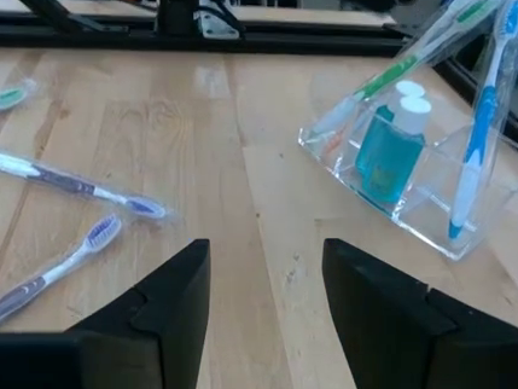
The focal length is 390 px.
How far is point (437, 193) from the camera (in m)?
0.35
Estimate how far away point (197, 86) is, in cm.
46.6
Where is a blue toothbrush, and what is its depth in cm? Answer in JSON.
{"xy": [510, 21], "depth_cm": 27.5}
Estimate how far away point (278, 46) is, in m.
0.54
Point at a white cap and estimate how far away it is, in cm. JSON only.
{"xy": [411, 108], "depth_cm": 28.1}
